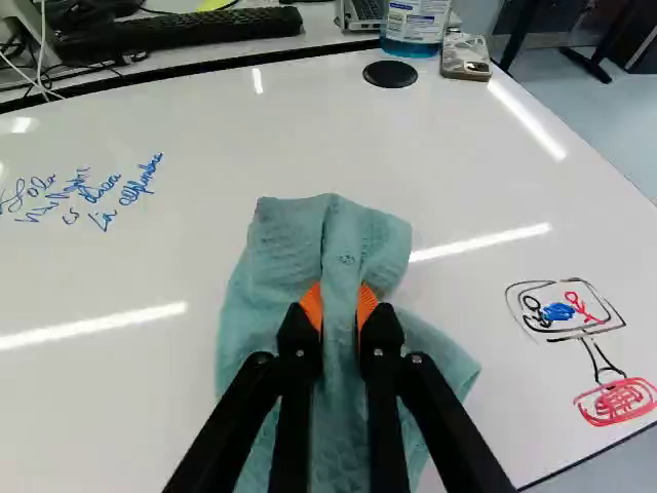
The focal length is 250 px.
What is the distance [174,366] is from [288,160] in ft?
0.776

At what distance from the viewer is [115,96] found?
36.8 cm

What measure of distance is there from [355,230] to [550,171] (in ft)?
0.915

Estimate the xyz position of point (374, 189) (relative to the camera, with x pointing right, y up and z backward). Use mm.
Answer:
(40, 74, -274)

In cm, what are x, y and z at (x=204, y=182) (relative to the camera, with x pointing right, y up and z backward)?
(-15.0, 8.3, -27.7)

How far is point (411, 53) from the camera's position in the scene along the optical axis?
423mm

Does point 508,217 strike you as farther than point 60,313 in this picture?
Yes

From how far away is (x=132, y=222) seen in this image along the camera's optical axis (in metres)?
0.247

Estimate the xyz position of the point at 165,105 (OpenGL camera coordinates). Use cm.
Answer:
(-25.0, 21.8, -35.2)

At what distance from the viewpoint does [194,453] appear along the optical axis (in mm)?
85

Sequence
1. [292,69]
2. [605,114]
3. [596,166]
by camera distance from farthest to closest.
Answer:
[605,114] → [292,69] → [596,166]

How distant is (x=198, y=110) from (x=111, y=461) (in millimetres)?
396

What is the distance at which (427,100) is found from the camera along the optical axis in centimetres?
36.4

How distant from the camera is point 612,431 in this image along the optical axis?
16.0cm

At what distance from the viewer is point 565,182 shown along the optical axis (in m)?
0.279

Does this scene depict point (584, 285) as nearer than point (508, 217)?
Yes

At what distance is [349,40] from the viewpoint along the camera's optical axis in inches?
17.92

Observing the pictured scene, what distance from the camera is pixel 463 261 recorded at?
22.8 cm

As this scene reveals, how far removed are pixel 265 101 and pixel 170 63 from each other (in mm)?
215

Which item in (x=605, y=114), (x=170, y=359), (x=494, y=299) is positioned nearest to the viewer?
(x=170, y=359)

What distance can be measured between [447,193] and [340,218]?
0.512ft

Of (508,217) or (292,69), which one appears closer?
(508,217)

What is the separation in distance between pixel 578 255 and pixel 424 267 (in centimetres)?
15.2
